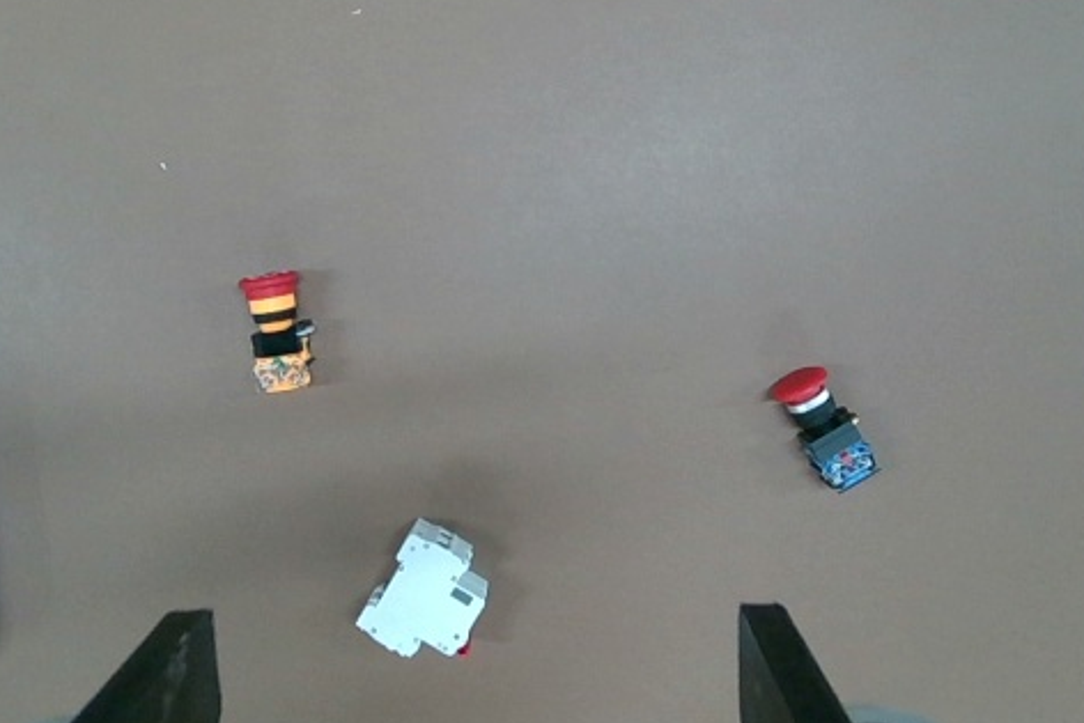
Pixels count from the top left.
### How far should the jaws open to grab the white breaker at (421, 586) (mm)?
About 63mm.

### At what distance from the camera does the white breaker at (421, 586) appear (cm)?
It's about 58.0cm away.

